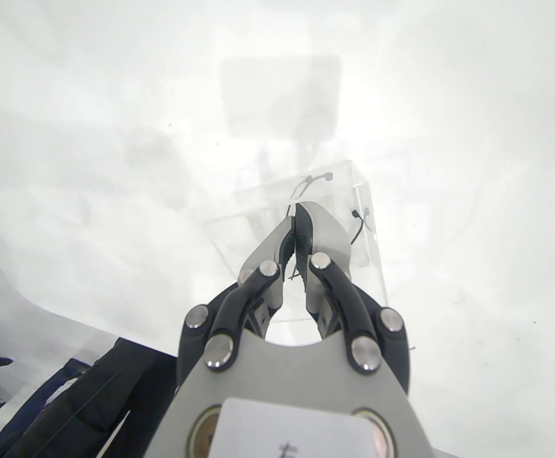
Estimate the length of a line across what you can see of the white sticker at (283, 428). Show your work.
True span: about 3.7 cm
Opposite edges: (216, 428), (372, 428)
Apparent span = 372 - 216 = 156 px
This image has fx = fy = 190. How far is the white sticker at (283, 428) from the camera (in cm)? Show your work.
Distance = focal length * true span / apparent span = 190 * 3.7 / 156 = 4.5 cm
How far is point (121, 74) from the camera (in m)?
0.12
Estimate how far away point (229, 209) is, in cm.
15.1
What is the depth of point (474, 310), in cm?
16.7
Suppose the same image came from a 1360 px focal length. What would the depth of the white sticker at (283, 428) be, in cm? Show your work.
Distance = focal length * true span / apparent span = 1360 * 3.7 / 156 = 32.3 cm
